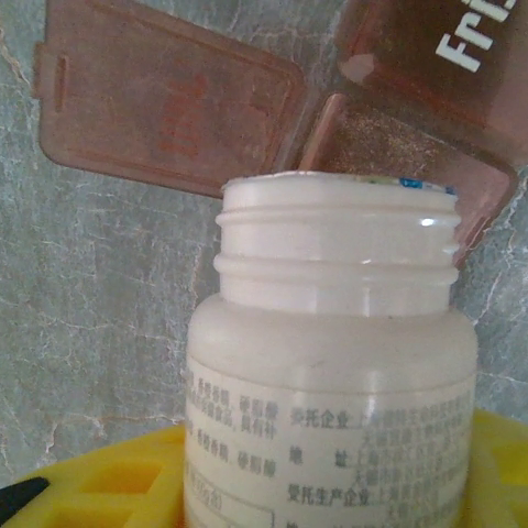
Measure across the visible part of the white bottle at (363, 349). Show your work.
Actual size ≈ 4.6 cm
Endpoints: (187, 349), (476, 349)
Apparent size = 476 - 187 = 289 px
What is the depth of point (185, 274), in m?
0.126
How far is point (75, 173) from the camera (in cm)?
11.8
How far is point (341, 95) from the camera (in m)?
0.075
